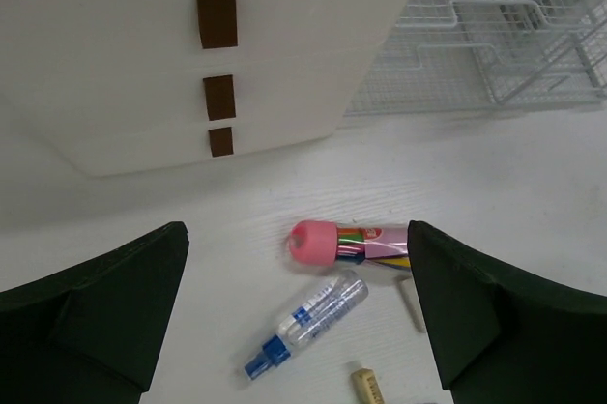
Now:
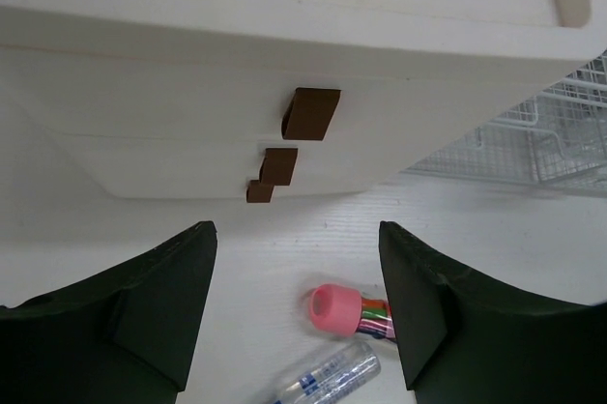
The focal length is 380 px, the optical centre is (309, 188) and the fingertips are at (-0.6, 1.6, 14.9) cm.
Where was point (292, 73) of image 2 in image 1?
out of view
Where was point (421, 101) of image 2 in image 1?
out of view
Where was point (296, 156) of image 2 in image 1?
[232, 82]
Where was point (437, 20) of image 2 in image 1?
out of view
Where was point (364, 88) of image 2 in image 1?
out of view
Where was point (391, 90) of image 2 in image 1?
out of view
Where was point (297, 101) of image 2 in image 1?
[200, 5]
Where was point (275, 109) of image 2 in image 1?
[189, 22]
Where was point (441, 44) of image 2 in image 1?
out of view
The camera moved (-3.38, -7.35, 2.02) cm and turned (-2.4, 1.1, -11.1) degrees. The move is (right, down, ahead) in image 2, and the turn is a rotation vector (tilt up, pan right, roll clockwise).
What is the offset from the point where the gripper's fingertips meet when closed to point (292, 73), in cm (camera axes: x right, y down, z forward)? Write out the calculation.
In image 1: out of view, so can't triangulate
Estimated depth ≈ 14.9 cm
Right of the camera = (x − centre x) × depth / focal length = (292 − 309) × 14.9 / 380 = -0.7 cm
Down from the camera = (y − centre y) × depth / focal length = (73 − 188) × 14.9 / 380 = -4.5 cm
From the fingertips = (right, down, depth) − fingertips = (-0.7, -4.5, 14.9) − (-0.6, 1.6, 14.9) = (-0.1, -6.1, 0.0) cm
Between the fingers? no
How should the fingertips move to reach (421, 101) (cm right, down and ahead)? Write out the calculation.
In image 1: out of view, so can't triangulate
Estimated depth ≈ 18.6 cm
Right of the camera = (x − centre x) × depth / focal length = (421 − 309) × 18.6 / 380 = 5.5 cm
Down from the camera = (y − centre y) × depth / focal length = (101 − 188) × 18.6 / 380 = -4.3 cm
From the fingertips = (right, down, depth) − fingertips = (5.5, -4.3, 18.6) − (-0.6, 1.6, 14.9) = (6.1, -5.9, 3.7) cm
Between the fingers? no
